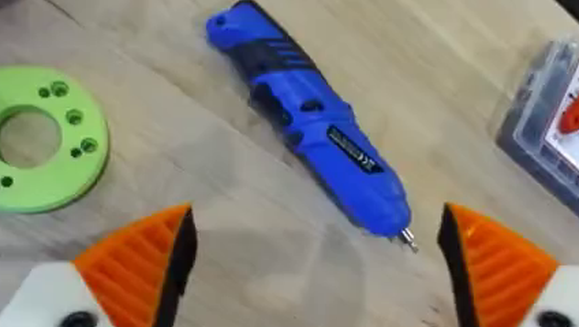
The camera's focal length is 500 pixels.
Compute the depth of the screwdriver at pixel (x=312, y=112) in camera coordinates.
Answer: 0.351 meters
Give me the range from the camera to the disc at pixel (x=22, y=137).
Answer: 0.315 meters
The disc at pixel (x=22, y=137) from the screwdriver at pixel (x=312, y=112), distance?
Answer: 0.184 meters
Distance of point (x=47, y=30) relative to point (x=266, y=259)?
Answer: 0.212 meters
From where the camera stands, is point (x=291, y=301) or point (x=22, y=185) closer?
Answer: point (x=22, y=185)
